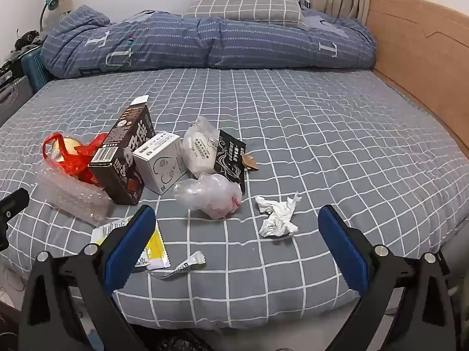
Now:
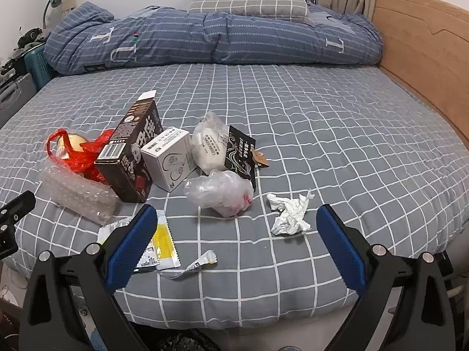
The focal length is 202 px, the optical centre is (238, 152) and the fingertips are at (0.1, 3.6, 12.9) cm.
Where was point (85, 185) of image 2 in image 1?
[79, 187]
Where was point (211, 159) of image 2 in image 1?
[200, 162]
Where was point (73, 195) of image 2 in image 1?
[68, 196]
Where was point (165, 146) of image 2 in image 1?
[156, 149]
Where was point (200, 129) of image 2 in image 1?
[190, 134]
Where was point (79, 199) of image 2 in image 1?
[73, 201]
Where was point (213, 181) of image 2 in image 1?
[201, 184]
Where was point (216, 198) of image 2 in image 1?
[204, 200]
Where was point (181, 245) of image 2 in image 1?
[171, 246]
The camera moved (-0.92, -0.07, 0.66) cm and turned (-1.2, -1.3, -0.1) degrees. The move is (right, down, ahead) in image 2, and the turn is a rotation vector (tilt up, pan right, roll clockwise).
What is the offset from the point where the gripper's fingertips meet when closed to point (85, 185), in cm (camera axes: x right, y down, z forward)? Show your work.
In image 1: (79, 187)
Lens distortion: too large to triangulate
Depth ≈ 22.0 cm
Right of the camera ≈ -21.3 cm
Down from the camera ≈ 4.6 cm
From the fingertips = (right, down, depth) − fingertips = (-21.3, 4.6, 22.0) − (0.1, 3.6, 12.9) = (-21.4, 1.0, 9.1) cm
Between the fingers? no
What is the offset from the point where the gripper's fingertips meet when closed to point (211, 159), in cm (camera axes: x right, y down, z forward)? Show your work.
In image 1: (200, 162)
Lens distortion: small
Without the rotation = (200, 162) rotated by (1.2, 1.3, 0.1) degrees = (205, 158)
Parallax in x = 205 − 211 = -6 px, too small to triangulate
Depth ≈ 30.0 cm
Right of the camera = (x − centre x) × depth / focal length = (211 − 238) × 30.0 / 202 = -4.0 cm
Down from the camera = (y − centre y) × depth / focal length = (159 − 152) × 30.0 / 202 = 1.0 cm
From the fingertips = (right, down, depth) − fingertips = (-4.0, 1.0, 30.0) − (0.1, 3.6, 12.9) = (-4.1, -2.6, 17.1) cm
Between the fingers? no
